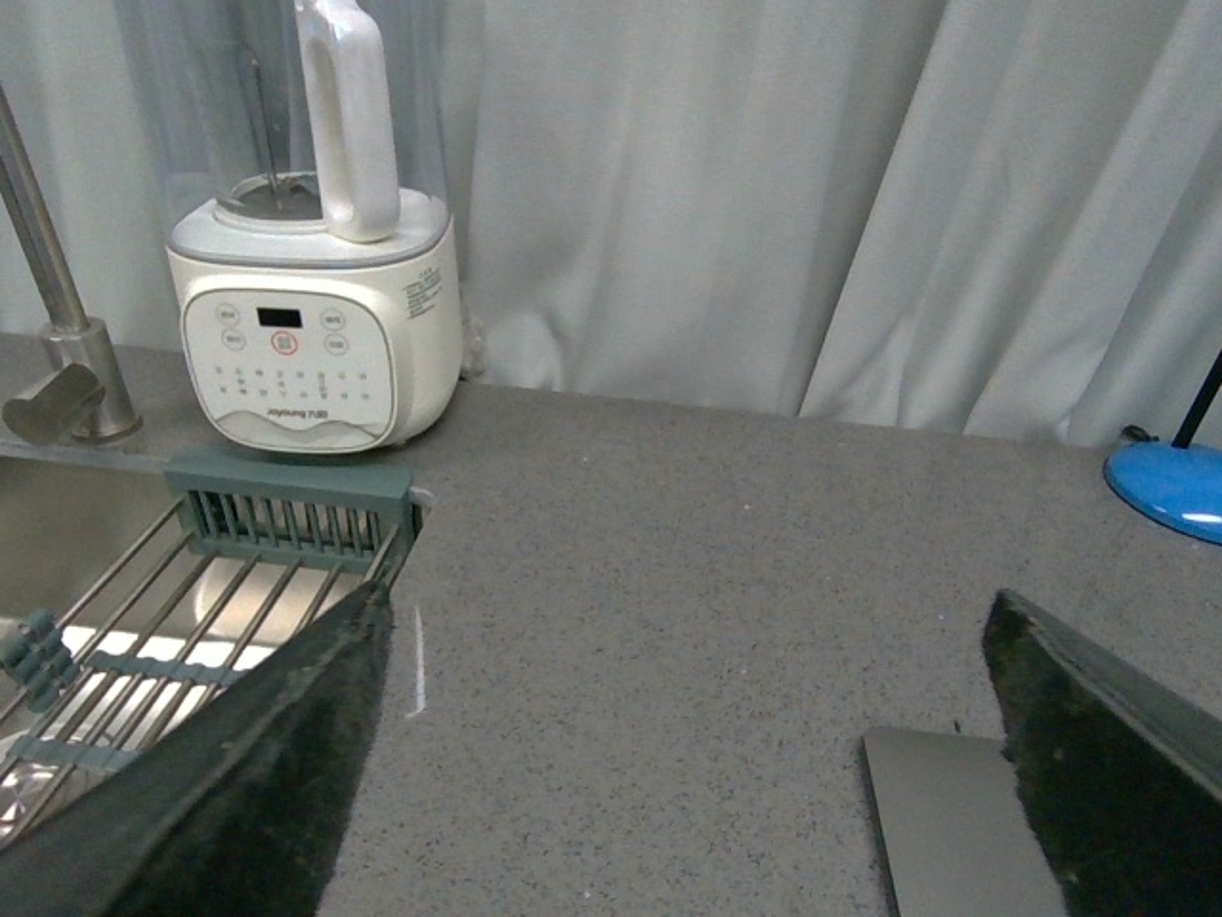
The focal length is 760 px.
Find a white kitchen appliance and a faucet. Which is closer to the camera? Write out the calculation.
White kitchen appliance: pixel (316, 281), depth ~ 52.7 cm
Faucet: pixel (83, 400), depth ~ 58.5 cm
Comparison: 52.7 < 58.5
Answer: white kitchen appliance
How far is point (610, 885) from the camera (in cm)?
35.2
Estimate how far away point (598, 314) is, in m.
0.72
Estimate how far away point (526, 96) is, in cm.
63.0
